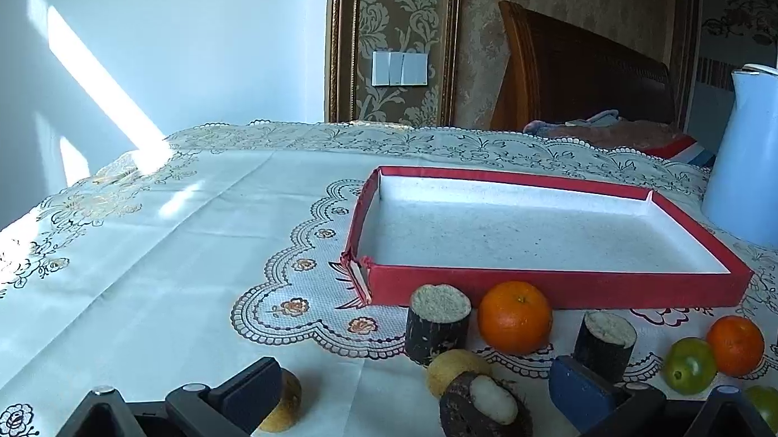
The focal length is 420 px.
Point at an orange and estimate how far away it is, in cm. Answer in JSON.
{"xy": [512, 313], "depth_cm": 21.8}
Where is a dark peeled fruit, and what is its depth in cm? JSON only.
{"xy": [484, 421], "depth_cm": 14.7}
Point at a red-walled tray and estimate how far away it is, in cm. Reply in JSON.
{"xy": [602, 245], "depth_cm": 35.7}
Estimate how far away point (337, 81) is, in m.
0.898
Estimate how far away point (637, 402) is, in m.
0.086
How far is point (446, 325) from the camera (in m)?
0.205
